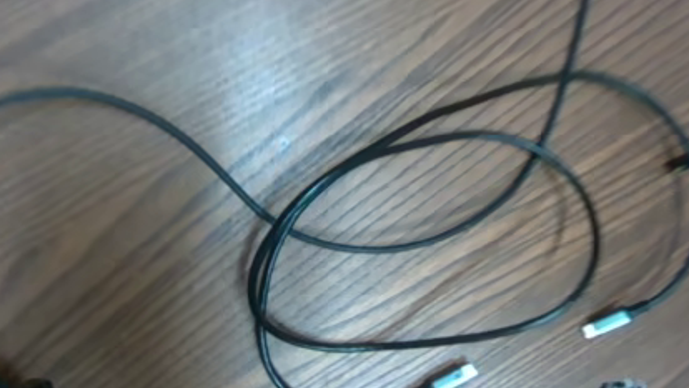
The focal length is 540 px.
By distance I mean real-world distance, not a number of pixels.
As the crow flies, pixel (x=114, y=372) to pixel (x=606, y=114) is 12.9 inches.
The camera sees pixel (x=593, y=122) at a depth of 13.5 inches.
From pixel (x=262, y=85) to pixel (x=593, y=122) it is 8.1 inches.
Looking at pixel (x=471, y=230) and pixel (x=114, y=372), the one further back is pixel (x=471, y=230).
The distance from the camera to pixel (x=262, y=85) is 11.6 inches.
